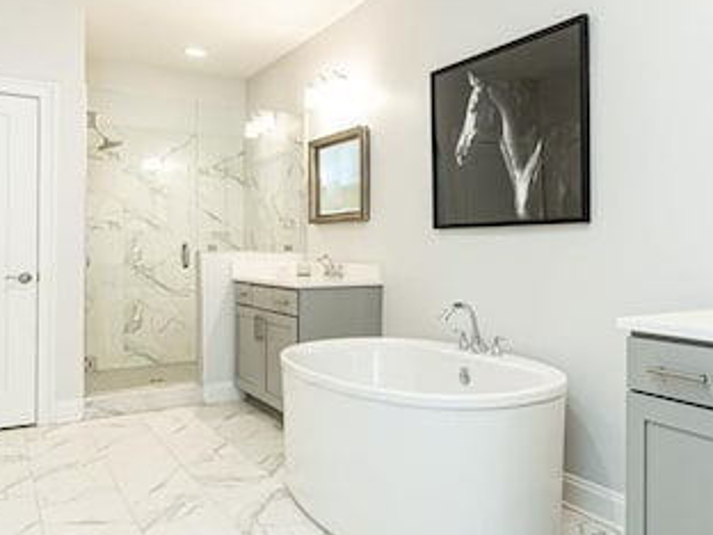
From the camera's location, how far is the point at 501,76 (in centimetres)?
303

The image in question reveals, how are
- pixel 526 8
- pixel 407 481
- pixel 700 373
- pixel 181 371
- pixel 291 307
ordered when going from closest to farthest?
pixel 700 373, pixel 407 481, pixel 526 8, pixel 291 307, pixel 181 371

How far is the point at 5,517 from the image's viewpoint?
309 cm

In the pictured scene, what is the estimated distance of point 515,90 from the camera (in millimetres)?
2965

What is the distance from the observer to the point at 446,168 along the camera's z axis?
347 centimetres

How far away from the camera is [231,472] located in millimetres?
3508

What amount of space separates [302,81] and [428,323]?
2409 mm

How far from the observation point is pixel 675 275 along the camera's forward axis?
2.22m

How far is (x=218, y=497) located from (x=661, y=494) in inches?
79.9

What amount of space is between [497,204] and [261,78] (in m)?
3.63

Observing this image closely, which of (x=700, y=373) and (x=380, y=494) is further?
(x=380, y=494)

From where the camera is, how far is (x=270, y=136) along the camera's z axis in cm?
590

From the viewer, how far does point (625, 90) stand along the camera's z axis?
2404mm

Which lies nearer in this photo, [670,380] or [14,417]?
[670,380]

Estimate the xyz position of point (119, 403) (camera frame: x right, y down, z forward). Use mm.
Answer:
(-1443, 853, 4881)

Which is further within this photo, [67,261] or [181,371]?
[181,371]

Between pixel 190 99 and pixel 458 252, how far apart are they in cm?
375

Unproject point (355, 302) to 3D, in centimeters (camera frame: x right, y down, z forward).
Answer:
(2, 20, 416)

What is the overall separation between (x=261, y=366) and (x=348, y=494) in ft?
6.83

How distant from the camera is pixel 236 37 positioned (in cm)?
528

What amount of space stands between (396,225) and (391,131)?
543 millimetres

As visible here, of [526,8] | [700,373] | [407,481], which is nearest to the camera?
[700,373]

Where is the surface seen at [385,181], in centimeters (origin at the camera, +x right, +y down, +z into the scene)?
(19, -50, 414)
